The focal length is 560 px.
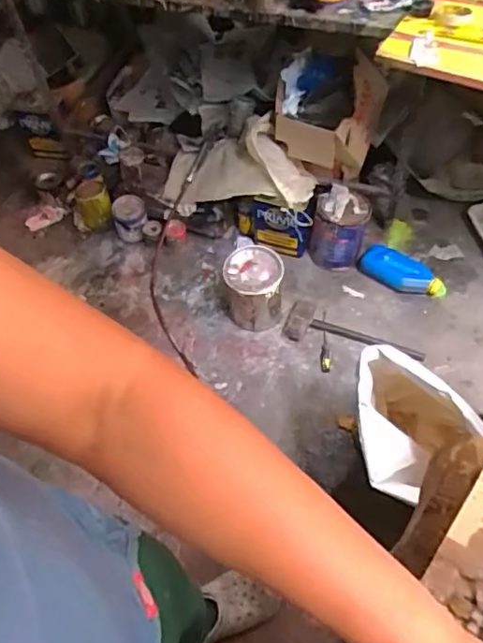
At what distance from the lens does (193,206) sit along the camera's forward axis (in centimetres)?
183.7

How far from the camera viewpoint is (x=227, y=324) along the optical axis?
175.5 cm

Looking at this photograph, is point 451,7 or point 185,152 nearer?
point 451,7

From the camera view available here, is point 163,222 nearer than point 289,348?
No

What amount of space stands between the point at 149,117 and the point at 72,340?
6.199 ft

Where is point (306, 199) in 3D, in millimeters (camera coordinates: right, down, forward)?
(195, -367, 1659)

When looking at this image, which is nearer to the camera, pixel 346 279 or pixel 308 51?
pixel 308 51

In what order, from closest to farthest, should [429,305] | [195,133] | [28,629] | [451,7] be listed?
[28,629] < [451,7] < [429,305] < [195,133]

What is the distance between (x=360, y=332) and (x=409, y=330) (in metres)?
0.14

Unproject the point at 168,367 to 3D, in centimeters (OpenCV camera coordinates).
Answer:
(-4.8, 2.9, 37.7)

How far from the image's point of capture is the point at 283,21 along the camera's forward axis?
4.379 feet

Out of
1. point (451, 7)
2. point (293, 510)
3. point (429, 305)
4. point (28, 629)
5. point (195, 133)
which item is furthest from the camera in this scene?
point (195, 133)

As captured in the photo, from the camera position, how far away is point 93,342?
0.35 m

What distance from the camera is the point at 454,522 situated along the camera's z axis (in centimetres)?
51.4

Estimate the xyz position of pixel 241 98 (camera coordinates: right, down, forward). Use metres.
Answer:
(0.002, -0.752, 1.838)

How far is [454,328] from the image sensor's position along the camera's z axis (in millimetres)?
1688

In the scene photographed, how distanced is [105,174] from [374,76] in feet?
3.31

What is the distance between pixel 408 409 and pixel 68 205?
4.335 feet

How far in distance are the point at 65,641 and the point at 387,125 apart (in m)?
1.71

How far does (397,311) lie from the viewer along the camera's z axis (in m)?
1.73

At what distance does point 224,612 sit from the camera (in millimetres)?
1276

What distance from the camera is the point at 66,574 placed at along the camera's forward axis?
0.36 meters

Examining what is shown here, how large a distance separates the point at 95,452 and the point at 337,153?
137.1 cm
